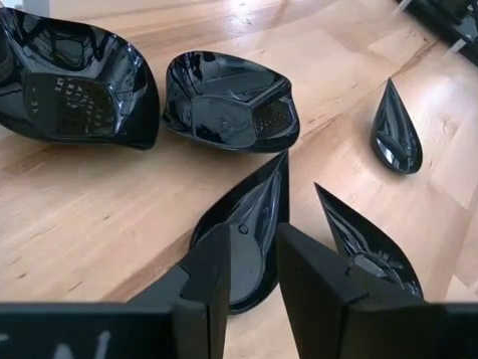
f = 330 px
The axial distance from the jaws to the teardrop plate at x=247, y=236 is 5.5 centimeters.
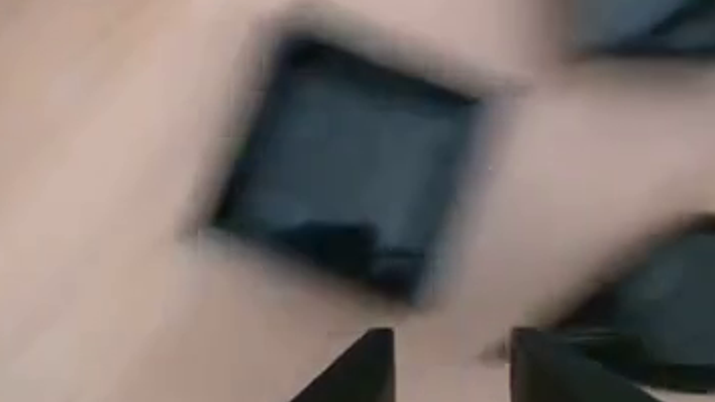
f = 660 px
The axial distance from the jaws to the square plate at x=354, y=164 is 7.8 centimeters.
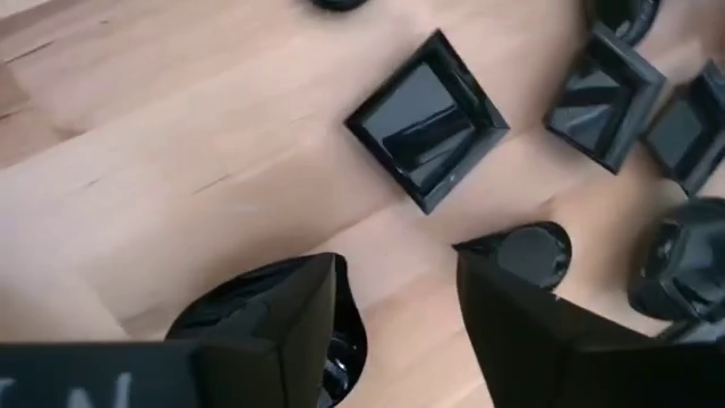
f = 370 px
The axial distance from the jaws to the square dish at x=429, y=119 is 9.4 centimeters.
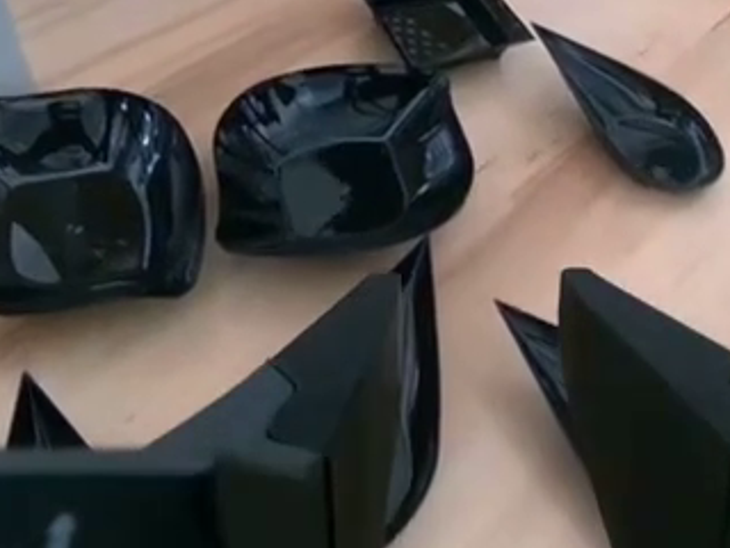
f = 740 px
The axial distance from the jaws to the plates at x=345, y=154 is 16.6 centimeters.
